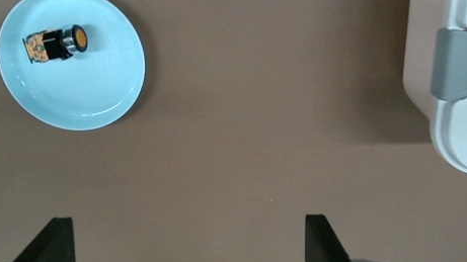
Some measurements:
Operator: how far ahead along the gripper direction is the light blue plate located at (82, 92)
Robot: About 36cm.
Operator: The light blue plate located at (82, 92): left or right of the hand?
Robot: Looks like left.
